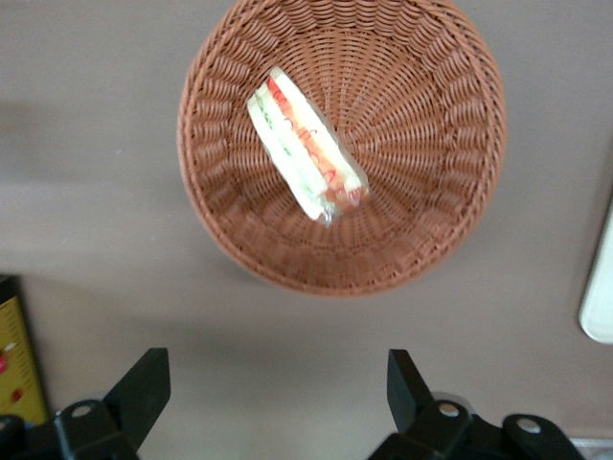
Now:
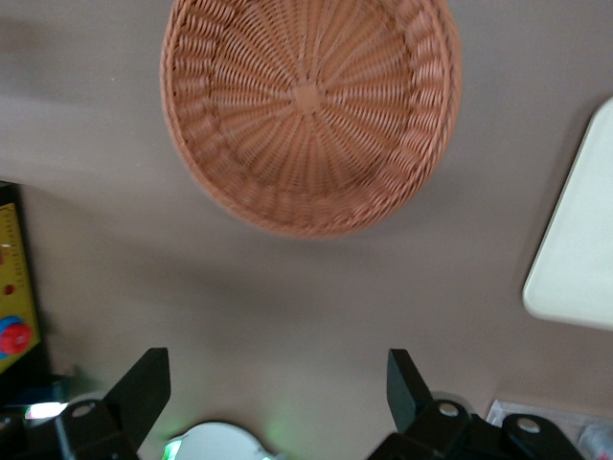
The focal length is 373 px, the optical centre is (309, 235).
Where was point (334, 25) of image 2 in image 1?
[358, 72]
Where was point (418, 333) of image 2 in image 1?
[472, 376]
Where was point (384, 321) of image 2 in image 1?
[435, 369]
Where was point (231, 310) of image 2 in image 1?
[268, 380]
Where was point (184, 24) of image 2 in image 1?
[201, 89]
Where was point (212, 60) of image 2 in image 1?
[228, 121]
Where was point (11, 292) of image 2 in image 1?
[20, 397]
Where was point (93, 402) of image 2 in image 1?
on the gripper
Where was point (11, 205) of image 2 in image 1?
[13, 299]
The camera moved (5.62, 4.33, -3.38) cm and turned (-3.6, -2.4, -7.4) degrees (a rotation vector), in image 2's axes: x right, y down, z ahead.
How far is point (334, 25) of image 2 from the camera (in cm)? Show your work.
Same point in image 1: (358, 72)
Lens distortion: small
Without the rotation = (358, 72) rotated by (3.6, 2.4, 7.4) degrees = (399, 51)
Disparity in x = 399 - 334 = 65 px
Pixels from centre = 399 - 309 = 90 px
Depth = (focal length * move right - pixels from centre * move ahead) / disparity = (373 * 5.62 - 90 * (-3.38)) / 65 = (2096.26 - (-304.2)) / 65 = 2400.46 / 65 = 36.9 cm
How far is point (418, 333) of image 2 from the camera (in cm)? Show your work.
Same point in image 1: (472, 376)
Lens distortion: small
Without the rotation = (472, 376) rotated by (3.6, 2.4, 7.4) degrees = (469, 373)
Disparity in x = 469 - 418 = 51 px
Pixels from centre = 469 - 309 = 160 px
Depth = (focal length * move right - pixels from centre * move ahead) / disparity = (373 * 5.62 - 160 * (-3.38)) / 51 = (2096.26 - (-540.8)) / 51 = 2637.06 / 51 = 51.7 cm
